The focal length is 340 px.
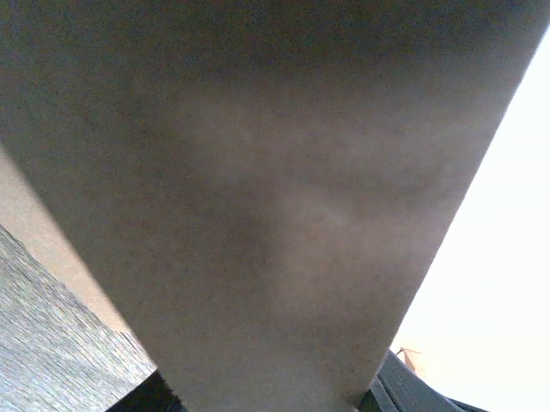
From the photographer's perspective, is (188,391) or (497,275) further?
(497,275)

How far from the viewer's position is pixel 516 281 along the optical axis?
577 millimetres

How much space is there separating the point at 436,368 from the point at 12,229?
103.6 centimetres

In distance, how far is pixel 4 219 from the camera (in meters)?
0.14

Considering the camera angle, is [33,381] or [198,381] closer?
[198,381]

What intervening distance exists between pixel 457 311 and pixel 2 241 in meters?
0.77

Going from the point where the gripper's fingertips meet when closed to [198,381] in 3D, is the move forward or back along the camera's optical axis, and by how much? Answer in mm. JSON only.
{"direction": "back", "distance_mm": 43}

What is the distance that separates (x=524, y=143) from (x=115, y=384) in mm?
503

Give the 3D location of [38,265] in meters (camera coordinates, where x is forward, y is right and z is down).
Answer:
(0.159, -0.115, 0.027)

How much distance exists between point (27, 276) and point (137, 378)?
3.96 inches

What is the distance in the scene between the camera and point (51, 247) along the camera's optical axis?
0.457 feet

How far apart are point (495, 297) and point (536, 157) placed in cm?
31.6

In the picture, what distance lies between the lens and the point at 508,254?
546 mm

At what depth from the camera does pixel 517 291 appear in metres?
0.59

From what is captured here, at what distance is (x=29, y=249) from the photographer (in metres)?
0.15

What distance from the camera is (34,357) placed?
0.531 ft

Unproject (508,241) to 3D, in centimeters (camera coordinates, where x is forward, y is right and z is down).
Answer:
(52.9, 36.5, 5.2)

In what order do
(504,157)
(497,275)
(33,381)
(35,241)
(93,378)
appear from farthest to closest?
1. (497,275)
2. (504,157)
3. (93,378)
4. (33,381)
5. (35,241)

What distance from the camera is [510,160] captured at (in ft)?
1.45

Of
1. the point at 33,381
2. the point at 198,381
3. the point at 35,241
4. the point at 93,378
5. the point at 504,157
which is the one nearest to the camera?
the point at 198,381

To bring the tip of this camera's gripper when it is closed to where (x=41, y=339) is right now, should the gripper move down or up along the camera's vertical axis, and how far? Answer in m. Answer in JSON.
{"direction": "down", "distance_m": 0.030}

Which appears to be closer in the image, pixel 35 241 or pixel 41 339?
pixel 35 241

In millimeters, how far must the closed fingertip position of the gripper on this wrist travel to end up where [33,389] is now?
148

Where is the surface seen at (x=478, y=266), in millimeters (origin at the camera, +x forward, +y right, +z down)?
(593, 355, 102)

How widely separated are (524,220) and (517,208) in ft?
0.08

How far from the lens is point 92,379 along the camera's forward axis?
18.9 centimetres

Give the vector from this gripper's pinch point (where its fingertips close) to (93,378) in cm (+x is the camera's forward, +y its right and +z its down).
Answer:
(9.4, -10.6, 6.2)
